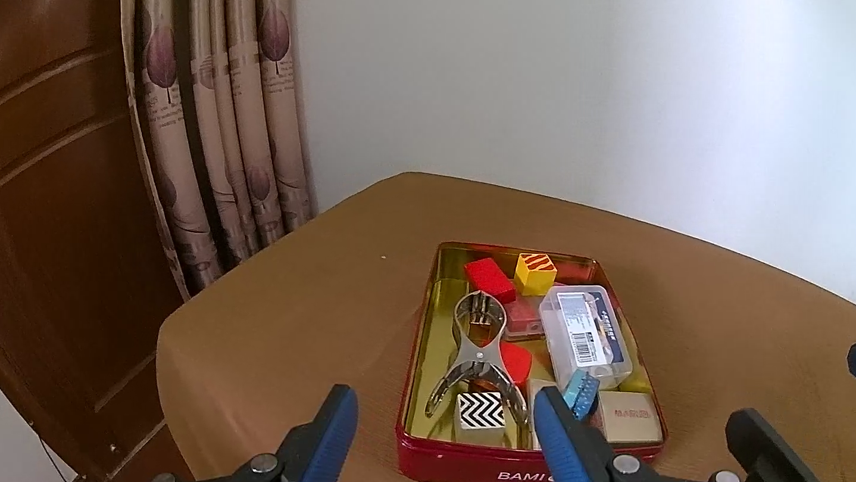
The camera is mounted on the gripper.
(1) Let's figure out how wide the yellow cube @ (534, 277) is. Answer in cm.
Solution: around 4.4 centimeters
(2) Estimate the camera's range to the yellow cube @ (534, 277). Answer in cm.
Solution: around 36.9 centimeters
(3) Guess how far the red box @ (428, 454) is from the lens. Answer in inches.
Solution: around 8.3 inches
